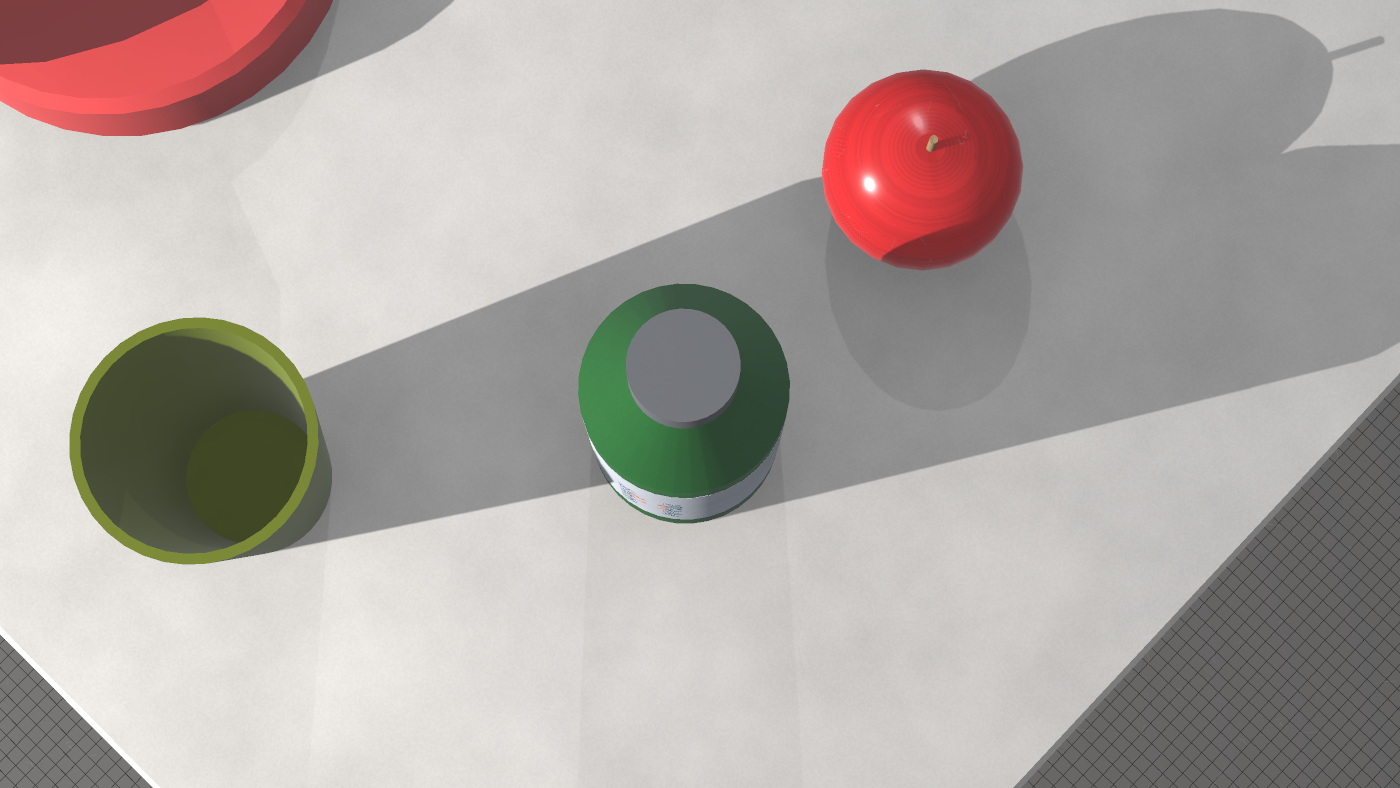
Say how far the cup at (199, 444) is from the bottle at (684, 401). A rough figure will do. Answer: About 0.20 m.
Say how far the spot at pixel (199, 555) is from the spot at pixel (605, 444). A rough figure will do. Answer: About 0.11 m.
Say how far the spot at pixel (253, 522) is from the spot at pixel (176, 537). A rough figure will do. Answer: About 0.05 m.
Say how far the spot at pixel (1261, 430) is from the spot at pixel (337, 630). A rough figure will do. Answer: About 0.30 m.
Where along the depth axis is the cup at (199, 444), counting from the camera? A rough figure will do. Answer: About 0.77 m.
Depth reading at the spot at pixel (253, 522)? A rough figure will do. Answer: About 0.76 m.
The spot at pixel (1261, 430) is how far from the camera? A rough figure will do. Answer: About 0.77 m.
